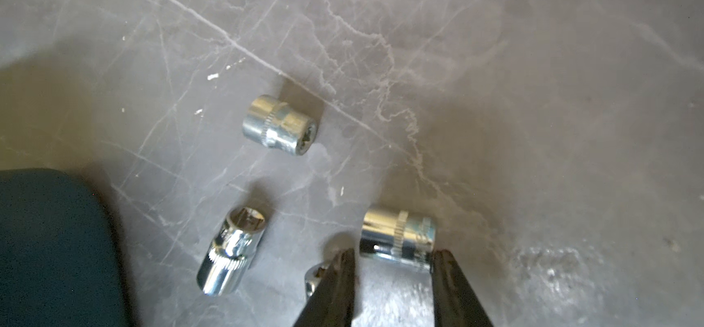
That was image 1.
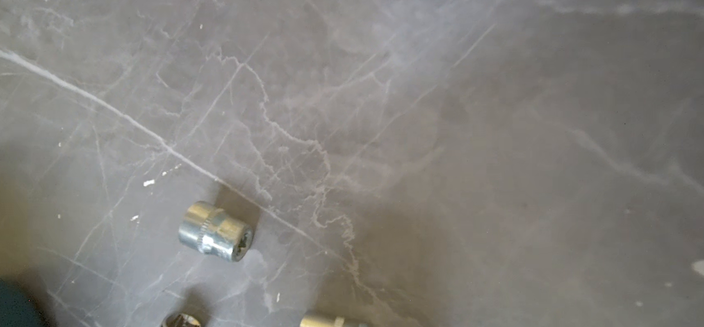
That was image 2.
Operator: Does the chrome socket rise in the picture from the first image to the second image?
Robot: no
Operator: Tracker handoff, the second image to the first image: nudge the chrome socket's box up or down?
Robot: up
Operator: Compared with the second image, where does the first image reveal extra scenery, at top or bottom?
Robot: bottom
